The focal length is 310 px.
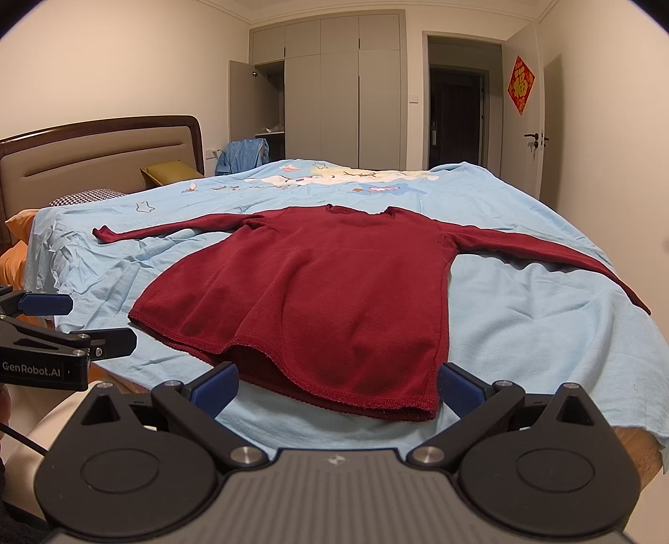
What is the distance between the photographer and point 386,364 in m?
0.265

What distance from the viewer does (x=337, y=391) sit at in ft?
0.866

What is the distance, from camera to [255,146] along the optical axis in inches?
109.83

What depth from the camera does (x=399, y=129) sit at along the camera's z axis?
2.800m

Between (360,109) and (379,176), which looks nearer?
(379,176)

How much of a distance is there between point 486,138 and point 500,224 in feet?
13.246

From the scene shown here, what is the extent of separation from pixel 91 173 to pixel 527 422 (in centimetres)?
215.0

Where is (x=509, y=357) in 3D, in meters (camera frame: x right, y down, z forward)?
(0.157, 0.060, 0.250)

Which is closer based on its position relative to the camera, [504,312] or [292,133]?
[504,312]

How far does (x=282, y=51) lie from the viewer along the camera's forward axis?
2697 mm

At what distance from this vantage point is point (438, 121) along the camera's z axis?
387.2 cm

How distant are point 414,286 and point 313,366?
0.152 meters

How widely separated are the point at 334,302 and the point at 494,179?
3.786 feet

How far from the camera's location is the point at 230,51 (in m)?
2.481

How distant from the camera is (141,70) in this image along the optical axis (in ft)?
5.286

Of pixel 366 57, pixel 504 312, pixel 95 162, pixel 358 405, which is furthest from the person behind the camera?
pixel 366 57

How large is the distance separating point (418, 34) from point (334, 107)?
1.240 meters

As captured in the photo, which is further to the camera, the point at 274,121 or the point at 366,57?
the point at 274,121

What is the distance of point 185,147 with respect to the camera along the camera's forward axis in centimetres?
208.5

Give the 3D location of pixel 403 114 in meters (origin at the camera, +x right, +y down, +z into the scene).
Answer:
(0.654, -1.784, 2.721)

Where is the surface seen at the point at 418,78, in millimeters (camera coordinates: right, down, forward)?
(803, -2146, 2504)

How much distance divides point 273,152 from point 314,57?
4.023 feet

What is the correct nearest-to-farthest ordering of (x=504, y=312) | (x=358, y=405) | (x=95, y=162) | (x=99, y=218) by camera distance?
(x=358, y=405), (x=504, y=312), (x=99, y=218), (x=95, y=162)
